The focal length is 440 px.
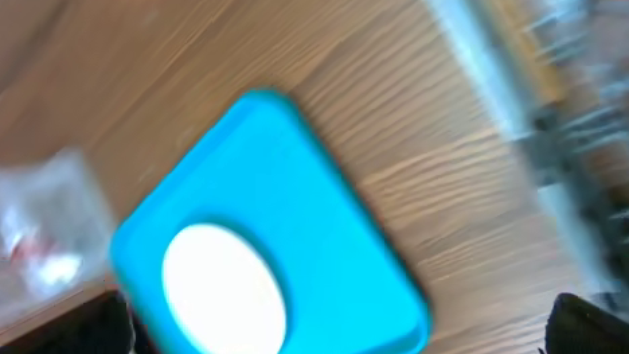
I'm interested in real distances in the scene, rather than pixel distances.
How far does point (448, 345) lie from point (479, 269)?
8.9 cm

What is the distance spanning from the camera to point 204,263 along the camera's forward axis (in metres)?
0.562

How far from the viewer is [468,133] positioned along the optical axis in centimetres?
34.5

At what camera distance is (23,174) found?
0.614 meters

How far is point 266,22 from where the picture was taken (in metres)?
0.415

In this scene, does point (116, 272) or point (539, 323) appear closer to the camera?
point (539, 323)

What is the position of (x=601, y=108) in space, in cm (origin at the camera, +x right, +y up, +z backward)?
(20.0, 4.8, -28.9)

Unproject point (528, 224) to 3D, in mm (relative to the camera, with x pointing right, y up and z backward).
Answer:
(171, -37, -340)

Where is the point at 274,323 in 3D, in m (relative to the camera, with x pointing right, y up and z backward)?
(-0.046, -0.173, -0.527)

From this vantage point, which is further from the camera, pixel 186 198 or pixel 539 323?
pixel 186 198

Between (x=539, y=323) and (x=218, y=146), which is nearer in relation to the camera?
(x=539, y=323)

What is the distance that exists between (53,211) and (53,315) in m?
0.319

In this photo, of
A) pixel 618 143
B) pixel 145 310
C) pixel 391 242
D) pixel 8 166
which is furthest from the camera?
pixel 8 166

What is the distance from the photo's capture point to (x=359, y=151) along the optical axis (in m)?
0.403

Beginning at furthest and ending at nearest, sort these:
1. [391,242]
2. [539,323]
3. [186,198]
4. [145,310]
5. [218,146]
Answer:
1. [145,310]
2. [186,198]
3. [218,146]
4. [391,242]
5. [539,323]

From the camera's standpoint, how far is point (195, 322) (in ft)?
1.994

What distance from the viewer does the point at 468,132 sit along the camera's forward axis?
345 millimetres

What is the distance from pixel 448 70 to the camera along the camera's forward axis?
339mm

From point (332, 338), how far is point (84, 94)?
0.456 metres

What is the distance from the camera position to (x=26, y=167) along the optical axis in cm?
74.2

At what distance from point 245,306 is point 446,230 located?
0.282 m

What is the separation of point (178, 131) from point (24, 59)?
12.51 inches

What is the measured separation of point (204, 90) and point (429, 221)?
27.8 cm
